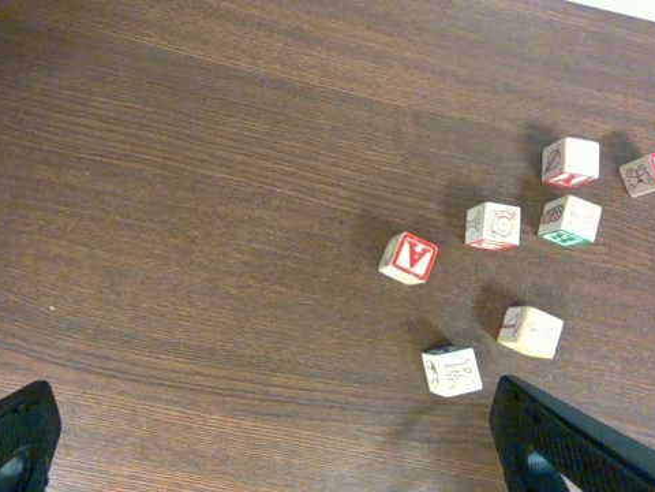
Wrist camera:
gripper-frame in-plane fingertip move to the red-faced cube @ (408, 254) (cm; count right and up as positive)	9.9, -8.0
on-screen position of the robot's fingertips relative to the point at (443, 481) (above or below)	above
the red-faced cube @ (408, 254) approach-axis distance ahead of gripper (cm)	22.8
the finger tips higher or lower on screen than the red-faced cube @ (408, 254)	lower
